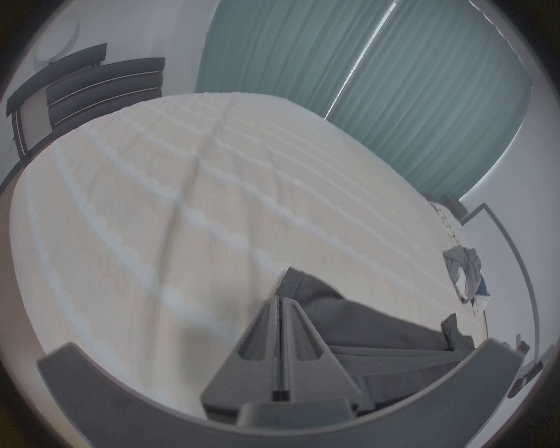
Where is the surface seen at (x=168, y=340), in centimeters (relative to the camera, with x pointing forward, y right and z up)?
(7.9, -8.2, -8.6)

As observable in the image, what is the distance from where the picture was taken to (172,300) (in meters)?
0.097

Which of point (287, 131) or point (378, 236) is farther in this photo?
point (287, 131)

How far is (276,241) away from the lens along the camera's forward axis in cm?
17.0

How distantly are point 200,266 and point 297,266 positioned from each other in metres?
0.098

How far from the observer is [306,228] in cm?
20.1

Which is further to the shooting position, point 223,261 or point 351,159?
point 351,159

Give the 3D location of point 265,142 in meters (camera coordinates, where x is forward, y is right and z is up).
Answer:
(0.312, -0.030, 0.183)

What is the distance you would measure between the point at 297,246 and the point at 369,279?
0.396 feet

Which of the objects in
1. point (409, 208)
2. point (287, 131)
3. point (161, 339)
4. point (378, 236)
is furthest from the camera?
point (409, 208)

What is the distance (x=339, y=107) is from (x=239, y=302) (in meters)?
1.594

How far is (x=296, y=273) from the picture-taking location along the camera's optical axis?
14.4cm

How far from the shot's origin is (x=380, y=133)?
1.089 meters

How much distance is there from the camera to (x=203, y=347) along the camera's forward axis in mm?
87

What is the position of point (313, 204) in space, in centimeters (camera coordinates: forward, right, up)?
(23.9, 5.5, 3.2)

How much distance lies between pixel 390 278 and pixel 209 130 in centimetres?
43.5

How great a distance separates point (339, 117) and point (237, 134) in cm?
133.3

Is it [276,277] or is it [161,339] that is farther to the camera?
[276,277]

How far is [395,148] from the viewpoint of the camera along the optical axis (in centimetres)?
110.7

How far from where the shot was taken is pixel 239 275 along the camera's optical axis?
13.2 centimetres

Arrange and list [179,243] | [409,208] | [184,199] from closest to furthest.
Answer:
[179,243]
[184,199]
[409,208]

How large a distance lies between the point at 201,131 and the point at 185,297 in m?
0.293

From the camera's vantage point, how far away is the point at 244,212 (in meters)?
0.176
